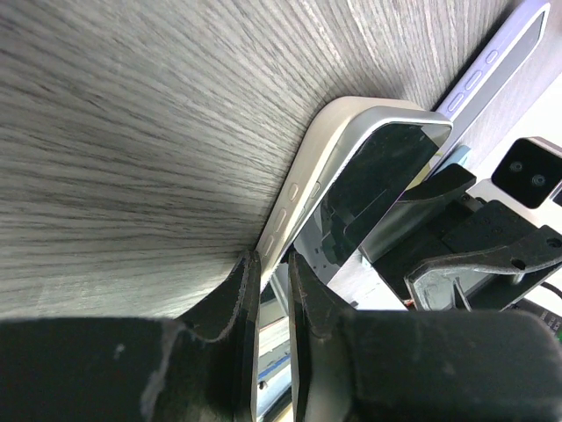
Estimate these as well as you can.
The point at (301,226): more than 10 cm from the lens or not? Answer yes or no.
yes

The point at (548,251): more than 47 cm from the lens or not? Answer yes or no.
no

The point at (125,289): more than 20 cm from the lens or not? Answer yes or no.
no

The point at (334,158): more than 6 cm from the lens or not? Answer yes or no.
yes

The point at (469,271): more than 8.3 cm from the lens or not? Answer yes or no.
yes

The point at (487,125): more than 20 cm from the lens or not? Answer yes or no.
yes

